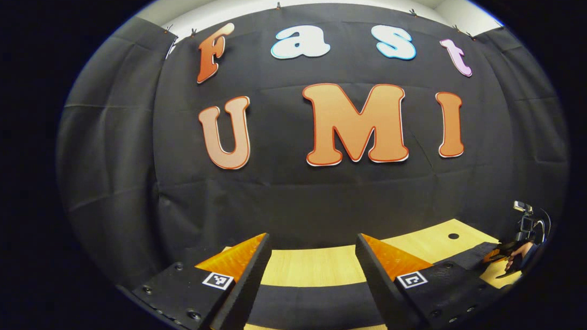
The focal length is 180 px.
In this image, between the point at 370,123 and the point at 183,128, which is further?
the point at 183,128

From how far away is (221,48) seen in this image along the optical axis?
0.606m

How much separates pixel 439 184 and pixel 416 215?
179 millimetres

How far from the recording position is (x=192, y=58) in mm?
659

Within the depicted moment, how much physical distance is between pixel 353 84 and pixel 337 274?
0.745 meters

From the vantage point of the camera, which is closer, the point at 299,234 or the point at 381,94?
the point at 381,94

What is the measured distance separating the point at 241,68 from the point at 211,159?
466 mm

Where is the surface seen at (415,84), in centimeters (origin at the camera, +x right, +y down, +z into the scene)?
(44.6, -34.6, 45.5)

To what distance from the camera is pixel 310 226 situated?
2.028 ft

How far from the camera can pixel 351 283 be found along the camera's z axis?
0.398 m

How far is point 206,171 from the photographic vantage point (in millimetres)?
721

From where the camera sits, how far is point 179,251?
0.654 metres

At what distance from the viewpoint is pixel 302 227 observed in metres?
0.626

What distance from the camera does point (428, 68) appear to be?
0.421 metres

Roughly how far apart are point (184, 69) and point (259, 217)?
37.59 inches

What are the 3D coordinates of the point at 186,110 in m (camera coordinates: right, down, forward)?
(-0.531, -0.297, 0.688)

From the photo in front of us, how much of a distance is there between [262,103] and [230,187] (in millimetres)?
412

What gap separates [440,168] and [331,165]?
0.455 metres

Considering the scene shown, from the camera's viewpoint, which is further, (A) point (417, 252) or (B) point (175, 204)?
(B) point (175, 204)

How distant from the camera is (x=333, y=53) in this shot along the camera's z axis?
0.514m

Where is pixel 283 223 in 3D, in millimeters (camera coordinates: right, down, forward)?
(-45, 259, 640)
